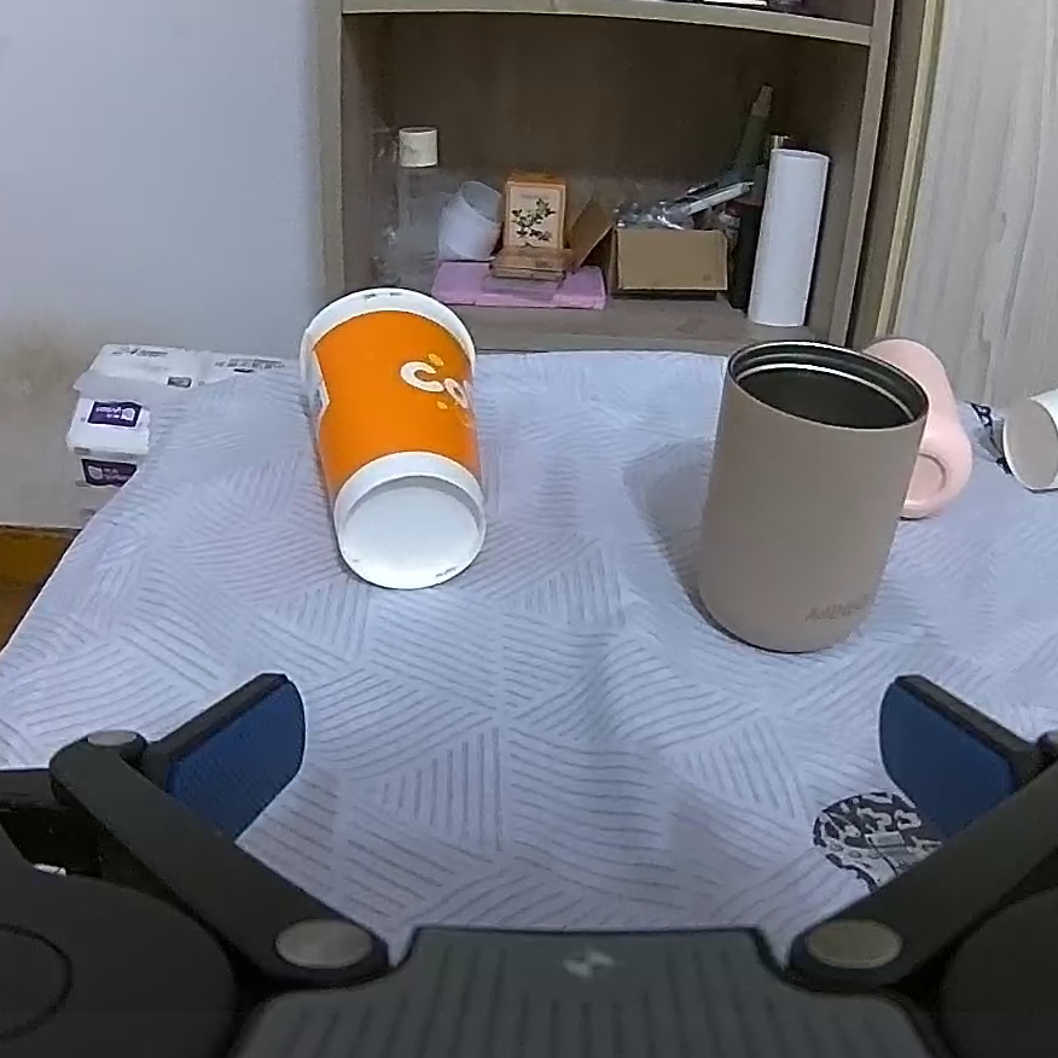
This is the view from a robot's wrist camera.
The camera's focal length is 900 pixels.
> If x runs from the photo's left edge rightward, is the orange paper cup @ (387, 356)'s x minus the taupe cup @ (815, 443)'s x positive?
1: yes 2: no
2
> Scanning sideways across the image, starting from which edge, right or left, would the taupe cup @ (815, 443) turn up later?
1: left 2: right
1
